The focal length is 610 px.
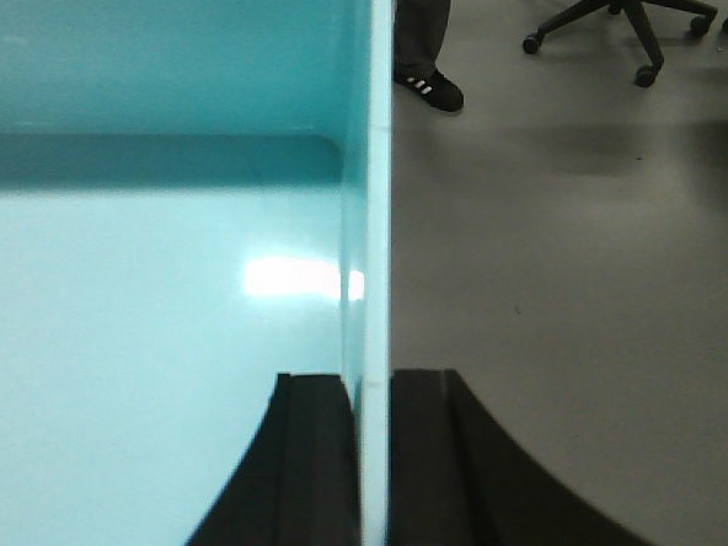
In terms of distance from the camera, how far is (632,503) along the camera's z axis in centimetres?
124.3

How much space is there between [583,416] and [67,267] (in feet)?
3.90

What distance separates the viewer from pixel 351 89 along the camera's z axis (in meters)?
0.23

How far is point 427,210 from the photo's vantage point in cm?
166.7

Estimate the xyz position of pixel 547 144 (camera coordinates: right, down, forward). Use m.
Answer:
(0.528, -0.370, 1.741)

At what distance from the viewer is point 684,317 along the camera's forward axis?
146.5 cm

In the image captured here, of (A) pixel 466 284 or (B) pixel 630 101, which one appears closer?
(A) pixel 466 284

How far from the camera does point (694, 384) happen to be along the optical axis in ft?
4.69

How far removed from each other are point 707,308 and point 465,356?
2.055 ft

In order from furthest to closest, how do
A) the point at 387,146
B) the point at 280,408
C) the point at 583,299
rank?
1. the point at 583,299
2. the point at 387,146
3. the point at 280,408

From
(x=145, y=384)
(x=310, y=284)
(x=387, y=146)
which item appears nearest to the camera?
(x=387, y=146)

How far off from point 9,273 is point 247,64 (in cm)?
11.5

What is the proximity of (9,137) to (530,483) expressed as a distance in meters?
0.25

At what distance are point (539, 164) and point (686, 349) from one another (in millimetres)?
608

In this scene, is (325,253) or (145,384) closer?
(145,384)

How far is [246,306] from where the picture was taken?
210mm

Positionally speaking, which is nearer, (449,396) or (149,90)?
(449,396)

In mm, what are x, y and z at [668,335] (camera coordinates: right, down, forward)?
(713, 145, 1444)

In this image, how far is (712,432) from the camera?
135.5 centimetres

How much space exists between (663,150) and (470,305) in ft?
2.85

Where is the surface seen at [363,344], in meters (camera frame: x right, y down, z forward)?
(0.000, 0.014, 0.115)

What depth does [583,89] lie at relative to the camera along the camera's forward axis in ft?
6.19

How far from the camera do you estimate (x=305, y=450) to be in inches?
3.60
